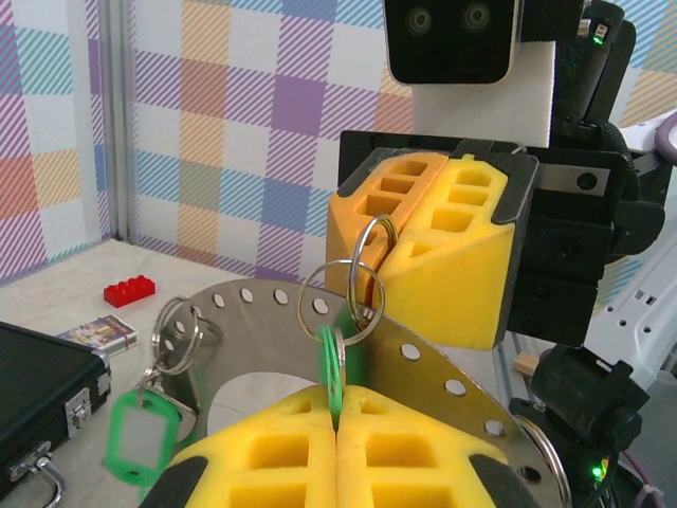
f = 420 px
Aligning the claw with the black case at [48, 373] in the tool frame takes 25.7cm left and 18.6cm down.
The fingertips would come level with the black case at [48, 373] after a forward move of 22.0cm.
